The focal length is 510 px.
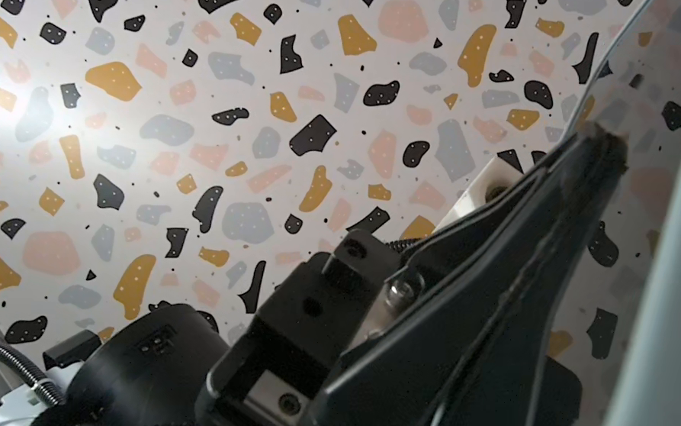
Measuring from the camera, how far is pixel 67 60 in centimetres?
68.7

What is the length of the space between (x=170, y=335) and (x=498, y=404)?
0.144m

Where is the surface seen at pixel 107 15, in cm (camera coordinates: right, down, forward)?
(-26.7, -21.8, 68.4)

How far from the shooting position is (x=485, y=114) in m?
0.632

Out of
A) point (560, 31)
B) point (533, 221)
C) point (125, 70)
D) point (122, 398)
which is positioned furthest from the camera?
point (125, 70)

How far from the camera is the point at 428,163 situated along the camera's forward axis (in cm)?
64.1

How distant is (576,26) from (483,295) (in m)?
0.628

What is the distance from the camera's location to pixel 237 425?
0.130 metres

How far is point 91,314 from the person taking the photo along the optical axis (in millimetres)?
681

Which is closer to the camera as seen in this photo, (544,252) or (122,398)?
(544,252)

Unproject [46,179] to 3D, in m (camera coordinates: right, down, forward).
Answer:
(-0.336, -0.035, 0.685)

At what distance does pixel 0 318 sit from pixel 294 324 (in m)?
0.671

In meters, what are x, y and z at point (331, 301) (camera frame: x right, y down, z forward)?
(-0.001, 0.024, 0.150)

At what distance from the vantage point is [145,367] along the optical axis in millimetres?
200

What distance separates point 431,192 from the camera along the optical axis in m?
0.640

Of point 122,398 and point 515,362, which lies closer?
point 515,362

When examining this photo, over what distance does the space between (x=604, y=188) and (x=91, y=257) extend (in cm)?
68.2

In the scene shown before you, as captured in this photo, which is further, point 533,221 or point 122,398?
point 122,398

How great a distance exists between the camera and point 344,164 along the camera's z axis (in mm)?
653

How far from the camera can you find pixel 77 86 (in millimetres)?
685

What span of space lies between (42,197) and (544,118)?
61.4cm

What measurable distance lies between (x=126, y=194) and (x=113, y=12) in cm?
20.3

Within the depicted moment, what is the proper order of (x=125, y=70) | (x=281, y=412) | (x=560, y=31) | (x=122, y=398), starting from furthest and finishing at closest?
(x=125, y=70) → (x=560, y=31) → (x=122, y=398) → (x=281, y=412)
